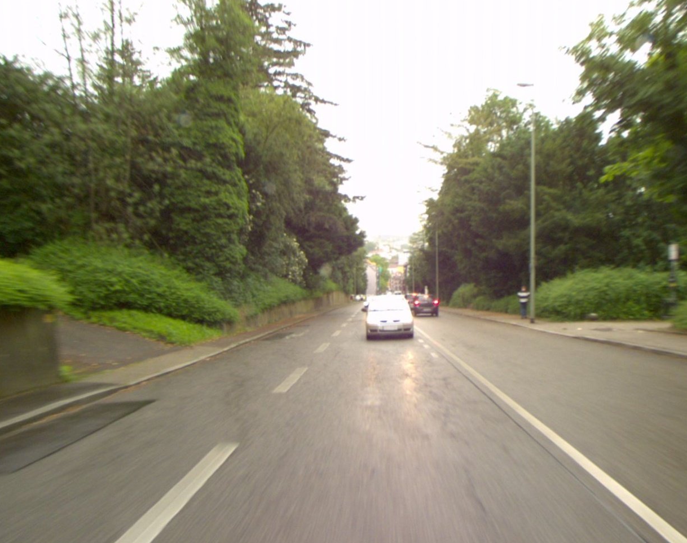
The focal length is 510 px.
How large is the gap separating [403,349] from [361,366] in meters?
2.99

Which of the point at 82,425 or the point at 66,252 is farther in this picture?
the point at 66,252

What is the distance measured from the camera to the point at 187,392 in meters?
9.97

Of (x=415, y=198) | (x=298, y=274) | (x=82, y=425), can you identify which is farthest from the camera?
(x=415, y=198)

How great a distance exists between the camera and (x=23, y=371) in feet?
30.4

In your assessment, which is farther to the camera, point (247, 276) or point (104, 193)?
point (247, 276)

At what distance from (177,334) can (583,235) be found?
19.6 meters

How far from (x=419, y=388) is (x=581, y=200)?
70.3ft

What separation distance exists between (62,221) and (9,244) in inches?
146

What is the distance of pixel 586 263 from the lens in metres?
24.9

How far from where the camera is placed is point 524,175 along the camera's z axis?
1077 inches

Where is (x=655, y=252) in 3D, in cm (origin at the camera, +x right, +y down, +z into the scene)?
(1583, -97, 2460)

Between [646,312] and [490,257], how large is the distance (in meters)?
14.2

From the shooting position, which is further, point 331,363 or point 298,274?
point 298,274

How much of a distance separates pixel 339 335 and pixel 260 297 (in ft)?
22.5

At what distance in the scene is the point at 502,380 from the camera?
29.6ft

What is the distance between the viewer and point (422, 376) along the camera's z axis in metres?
10.0

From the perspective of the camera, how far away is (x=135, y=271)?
18.3 metres

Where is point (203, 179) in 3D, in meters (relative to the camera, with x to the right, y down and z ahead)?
(-5.50, -3.66, 21.67)

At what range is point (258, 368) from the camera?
12.8 m

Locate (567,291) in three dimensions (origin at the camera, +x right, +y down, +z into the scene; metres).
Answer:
(9.85, 0.88, 21.54)

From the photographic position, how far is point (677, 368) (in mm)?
9245

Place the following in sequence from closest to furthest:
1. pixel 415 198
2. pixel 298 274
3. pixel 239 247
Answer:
pixel 239 247 → pixel 298 274 → pixel 415 198
